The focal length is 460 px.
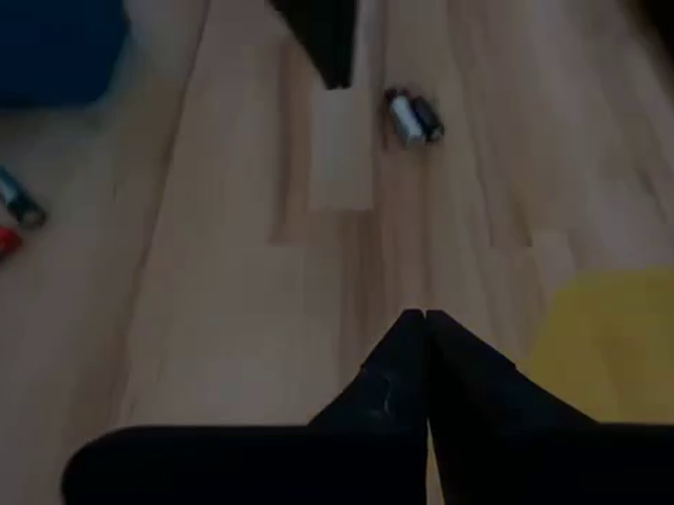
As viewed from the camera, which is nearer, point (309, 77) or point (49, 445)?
point (49, 445)

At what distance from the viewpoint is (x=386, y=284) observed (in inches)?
10.28

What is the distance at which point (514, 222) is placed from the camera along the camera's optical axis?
10.94 inches

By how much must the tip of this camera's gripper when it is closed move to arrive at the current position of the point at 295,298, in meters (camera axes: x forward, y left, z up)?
(0.153, 0.044, -0.007)

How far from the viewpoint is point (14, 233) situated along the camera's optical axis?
11.16 inches

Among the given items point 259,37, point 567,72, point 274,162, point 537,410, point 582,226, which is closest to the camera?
point 537,410

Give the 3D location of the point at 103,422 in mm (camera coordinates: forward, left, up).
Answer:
(232, 114, -84)

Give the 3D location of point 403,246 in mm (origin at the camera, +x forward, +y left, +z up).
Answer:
(273, -41, 4)

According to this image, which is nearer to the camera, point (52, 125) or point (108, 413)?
point (108, 413)

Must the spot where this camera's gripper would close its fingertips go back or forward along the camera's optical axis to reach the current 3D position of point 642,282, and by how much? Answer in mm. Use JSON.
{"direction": "forward", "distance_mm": 83}

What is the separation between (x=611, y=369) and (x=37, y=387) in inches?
11.68

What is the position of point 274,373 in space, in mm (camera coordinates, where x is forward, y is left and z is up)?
(239, 32, -63)

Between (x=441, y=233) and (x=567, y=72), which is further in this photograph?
(x=567, y=72)

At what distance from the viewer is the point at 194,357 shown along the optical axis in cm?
24.6

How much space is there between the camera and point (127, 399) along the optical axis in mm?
237

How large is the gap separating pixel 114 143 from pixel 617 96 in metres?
0.37

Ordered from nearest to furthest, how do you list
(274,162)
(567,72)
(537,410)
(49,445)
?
(537,410) < (49,445) < (274,162) < (567,72)

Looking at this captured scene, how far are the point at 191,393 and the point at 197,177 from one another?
0.14 metres

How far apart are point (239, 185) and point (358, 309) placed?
0.387ft

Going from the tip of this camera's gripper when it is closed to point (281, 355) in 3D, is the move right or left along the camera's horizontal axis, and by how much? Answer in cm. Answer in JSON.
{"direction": "left", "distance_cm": 5.0}

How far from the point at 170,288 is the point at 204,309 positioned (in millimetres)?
25

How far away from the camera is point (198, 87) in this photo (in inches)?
14.06

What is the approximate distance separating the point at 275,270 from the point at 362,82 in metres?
0.17

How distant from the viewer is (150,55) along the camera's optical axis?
1.245 ft

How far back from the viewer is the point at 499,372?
70 mm

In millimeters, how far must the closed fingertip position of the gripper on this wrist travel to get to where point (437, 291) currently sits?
154

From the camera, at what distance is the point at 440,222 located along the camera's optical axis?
0.922ft
